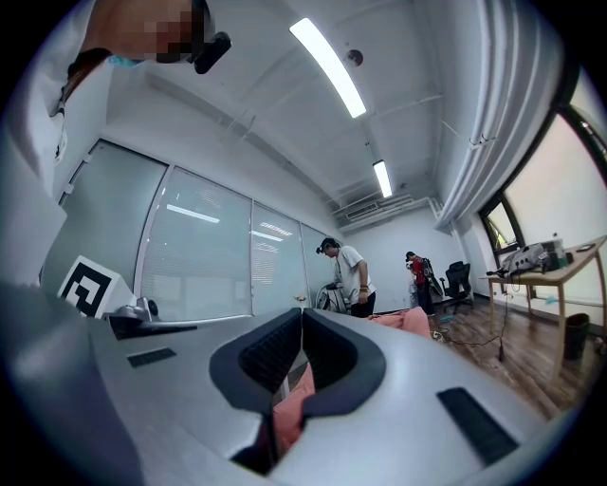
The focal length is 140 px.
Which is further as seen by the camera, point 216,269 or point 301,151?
point 301,151

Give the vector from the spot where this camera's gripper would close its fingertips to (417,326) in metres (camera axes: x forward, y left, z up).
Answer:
(0.438, -0.582, -0.378)

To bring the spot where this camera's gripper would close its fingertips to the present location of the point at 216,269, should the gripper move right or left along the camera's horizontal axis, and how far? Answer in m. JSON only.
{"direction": "left", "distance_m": 0.883}

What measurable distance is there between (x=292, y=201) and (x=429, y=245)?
3452mm

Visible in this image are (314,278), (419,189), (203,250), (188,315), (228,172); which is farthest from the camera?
(419,189)

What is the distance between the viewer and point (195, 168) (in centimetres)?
136.5

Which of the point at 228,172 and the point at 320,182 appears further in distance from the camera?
the point at 320,182

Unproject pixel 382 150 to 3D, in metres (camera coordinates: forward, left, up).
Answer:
(2.227, -1.481, 1.691)

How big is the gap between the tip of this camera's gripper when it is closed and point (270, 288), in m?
1.791

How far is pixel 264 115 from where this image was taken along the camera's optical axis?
1.654 metres

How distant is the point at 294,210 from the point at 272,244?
0.982 m

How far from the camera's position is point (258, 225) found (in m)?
1.932

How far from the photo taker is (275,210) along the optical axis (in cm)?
228.6

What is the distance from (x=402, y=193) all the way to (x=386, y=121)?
83.80 inches

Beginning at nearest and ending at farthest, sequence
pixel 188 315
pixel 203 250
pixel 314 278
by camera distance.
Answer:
1. pixel 188 315
2. pixel 203 250
3. pixel 314 278

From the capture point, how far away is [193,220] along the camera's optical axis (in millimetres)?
1255

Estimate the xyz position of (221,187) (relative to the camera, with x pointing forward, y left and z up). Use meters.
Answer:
(1.610, 1.040, 0.673)

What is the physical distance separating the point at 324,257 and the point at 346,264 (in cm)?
163.8

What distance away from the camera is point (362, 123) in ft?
6.031

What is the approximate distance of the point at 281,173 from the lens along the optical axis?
273.9cm

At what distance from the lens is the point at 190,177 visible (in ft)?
4.241

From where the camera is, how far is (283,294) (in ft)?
6.167

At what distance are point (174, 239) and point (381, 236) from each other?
4323 millimetres

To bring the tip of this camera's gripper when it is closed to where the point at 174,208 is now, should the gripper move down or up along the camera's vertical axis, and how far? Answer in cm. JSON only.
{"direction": "up", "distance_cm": 37.0}

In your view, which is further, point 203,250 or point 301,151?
point 301,151

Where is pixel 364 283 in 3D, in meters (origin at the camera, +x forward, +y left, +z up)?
(1.300, -0.592, -0.415)

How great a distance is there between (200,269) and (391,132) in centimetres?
332.3
